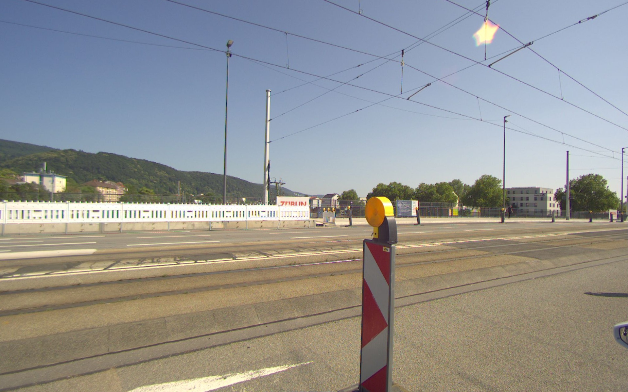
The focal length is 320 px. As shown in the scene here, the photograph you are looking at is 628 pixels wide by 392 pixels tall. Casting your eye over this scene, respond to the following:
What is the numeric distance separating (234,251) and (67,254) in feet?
11.8

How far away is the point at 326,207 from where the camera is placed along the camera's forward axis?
80.3 feet

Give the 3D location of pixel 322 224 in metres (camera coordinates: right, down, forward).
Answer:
(0.39, 1.73, 21.95)

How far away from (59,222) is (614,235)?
2454cm

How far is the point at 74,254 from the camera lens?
23.5ft

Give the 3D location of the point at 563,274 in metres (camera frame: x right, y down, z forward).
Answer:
(5.10, 1.52, 6.64)

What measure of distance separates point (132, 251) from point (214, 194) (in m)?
19.5

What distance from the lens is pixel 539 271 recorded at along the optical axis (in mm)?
6849

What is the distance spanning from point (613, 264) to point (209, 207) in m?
17.2

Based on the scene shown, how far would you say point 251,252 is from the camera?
7.87 metres

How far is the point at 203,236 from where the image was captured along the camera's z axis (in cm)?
1315

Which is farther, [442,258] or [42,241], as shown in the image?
[42,241]

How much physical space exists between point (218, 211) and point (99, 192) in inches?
404

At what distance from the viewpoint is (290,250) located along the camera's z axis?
27.1 feet

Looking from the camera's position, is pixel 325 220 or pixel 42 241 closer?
pixel 42 241

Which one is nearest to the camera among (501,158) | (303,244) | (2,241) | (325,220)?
(303,244)

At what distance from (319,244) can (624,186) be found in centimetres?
7312

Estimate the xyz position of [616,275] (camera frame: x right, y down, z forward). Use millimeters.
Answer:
(6192, 1532, 6657)

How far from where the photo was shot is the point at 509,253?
8192mm

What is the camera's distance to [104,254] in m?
7.11

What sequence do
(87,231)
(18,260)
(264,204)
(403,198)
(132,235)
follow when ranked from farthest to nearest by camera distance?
(403,198) > (264,204) > (87,231) > (132,235) > (18,260)

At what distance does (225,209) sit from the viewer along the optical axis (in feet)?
62.3

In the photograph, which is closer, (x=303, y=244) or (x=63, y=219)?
(x=303, y=244)
